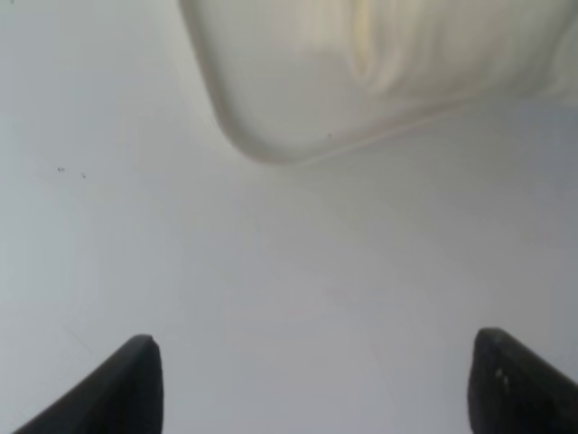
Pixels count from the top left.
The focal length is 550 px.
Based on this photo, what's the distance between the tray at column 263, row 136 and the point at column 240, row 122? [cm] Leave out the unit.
1.2
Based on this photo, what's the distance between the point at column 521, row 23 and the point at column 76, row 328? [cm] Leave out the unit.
25.2
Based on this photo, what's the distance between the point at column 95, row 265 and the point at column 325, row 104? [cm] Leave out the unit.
12.2
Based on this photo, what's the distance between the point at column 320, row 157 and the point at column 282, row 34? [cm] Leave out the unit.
5.6
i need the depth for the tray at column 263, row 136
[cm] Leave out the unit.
24.4
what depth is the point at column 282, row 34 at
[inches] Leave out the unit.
9.3
